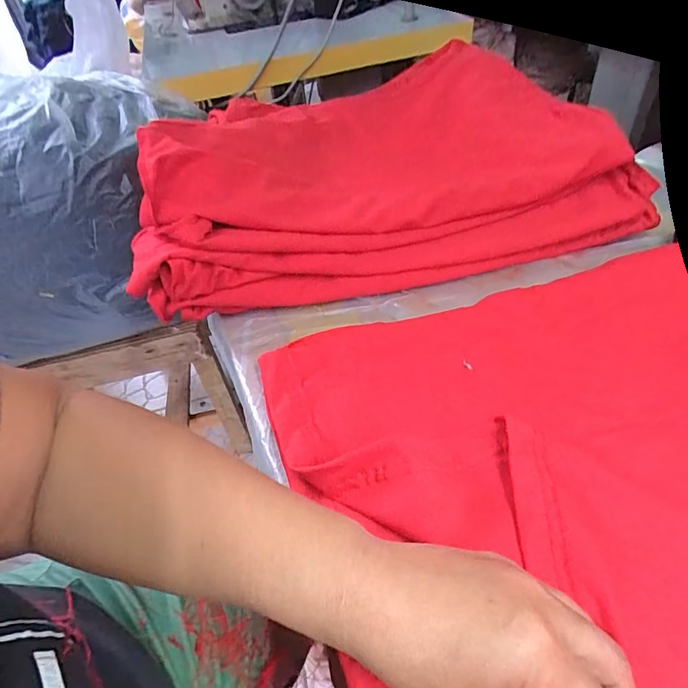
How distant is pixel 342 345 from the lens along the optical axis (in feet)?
1.246

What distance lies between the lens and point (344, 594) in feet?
0.625

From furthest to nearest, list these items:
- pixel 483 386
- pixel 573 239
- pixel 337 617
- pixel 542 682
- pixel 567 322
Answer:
1. pixel 573 239
2. pixel 567 322
3. pixel 483 386
4. pixel 337 617
5. pixel 542 682

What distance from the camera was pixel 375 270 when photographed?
17.04 inches

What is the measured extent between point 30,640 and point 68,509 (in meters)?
0.059

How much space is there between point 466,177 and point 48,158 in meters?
0.485

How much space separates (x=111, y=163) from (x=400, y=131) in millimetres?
357

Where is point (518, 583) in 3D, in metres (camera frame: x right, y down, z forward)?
(0.073, 0.100, 0.188)

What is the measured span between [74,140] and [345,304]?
1.364 ft

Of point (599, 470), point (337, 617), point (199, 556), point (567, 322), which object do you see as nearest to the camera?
point (337, 617)

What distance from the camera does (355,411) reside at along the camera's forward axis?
0.327m

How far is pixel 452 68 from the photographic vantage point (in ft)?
1.961

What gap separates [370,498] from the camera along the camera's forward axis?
269mm

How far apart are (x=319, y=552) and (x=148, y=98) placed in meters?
0.674

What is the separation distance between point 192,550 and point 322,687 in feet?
2.389

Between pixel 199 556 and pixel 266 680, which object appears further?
pixel 266 680

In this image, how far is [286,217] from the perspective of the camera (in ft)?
1.365

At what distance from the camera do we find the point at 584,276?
417 millimetres

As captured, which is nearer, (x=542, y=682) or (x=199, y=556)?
(x=542, y=682)

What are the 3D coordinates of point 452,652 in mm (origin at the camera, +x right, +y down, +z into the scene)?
(41, 118, 172)

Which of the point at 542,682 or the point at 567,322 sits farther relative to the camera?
the point at 567,322

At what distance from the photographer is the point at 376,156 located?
490mm

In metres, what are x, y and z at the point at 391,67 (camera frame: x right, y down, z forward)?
(0.081, -0.468, 0.766)
